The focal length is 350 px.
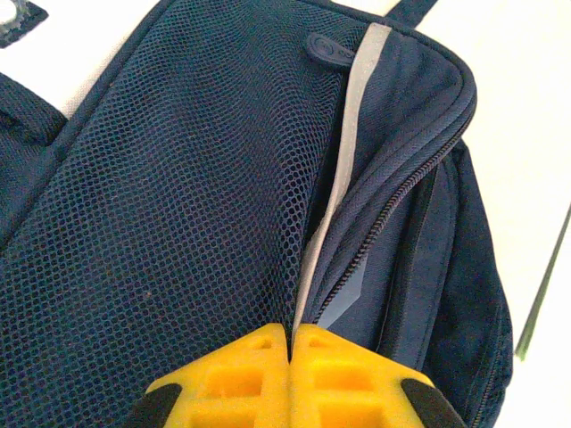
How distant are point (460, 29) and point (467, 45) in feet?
0.051

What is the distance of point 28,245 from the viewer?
0.116 m

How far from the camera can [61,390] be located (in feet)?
0.327

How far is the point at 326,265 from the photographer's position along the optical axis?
10.8cm

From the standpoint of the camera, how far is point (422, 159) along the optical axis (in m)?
0.121

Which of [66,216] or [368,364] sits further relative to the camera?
[66,216]

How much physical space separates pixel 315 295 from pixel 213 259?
3.6cm

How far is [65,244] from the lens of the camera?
0.116 metres

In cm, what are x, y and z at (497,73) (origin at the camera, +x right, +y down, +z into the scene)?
(18.6, -12.2, 30.6)

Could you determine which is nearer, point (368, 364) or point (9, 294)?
point (368, 364)

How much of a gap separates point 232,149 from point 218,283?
2.08 inches

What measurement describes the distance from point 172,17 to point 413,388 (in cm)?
17.0

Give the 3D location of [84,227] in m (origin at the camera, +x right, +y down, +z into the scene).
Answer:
(-0.070, 0.005, 0.120)

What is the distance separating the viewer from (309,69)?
6.02 inches

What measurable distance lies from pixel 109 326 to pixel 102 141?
68 millimetres

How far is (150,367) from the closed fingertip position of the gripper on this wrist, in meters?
0.044

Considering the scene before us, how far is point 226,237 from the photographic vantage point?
120 millimetres

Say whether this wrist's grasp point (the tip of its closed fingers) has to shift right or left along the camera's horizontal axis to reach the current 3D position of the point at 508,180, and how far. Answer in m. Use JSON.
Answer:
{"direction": "right", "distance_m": 0.185}

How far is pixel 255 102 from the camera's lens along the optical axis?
0.473ft

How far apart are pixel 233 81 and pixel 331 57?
4.4 centimetres

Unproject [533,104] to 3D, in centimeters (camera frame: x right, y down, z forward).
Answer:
(22.2, -9.6, 31.2)

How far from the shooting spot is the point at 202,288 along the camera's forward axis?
0.113 metres

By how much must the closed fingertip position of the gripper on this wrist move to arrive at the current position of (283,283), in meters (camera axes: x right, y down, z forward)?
(-0.003, -0.013, 0.013)

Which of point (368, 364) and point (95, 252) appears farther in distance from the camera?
point (95, 252)

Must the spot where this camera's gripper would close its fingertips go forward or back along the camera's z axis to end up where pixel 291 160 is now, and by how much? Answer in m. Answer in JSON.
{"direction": "forward", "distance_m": 0.032}

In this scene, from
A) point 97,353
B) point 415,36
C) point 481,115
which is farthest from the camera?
point 481,115

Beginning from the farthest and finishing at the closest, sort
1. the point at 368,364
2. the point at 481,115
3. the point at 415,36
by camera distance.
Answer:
the point at 481,115, the point at 415,36, the point at 368,364
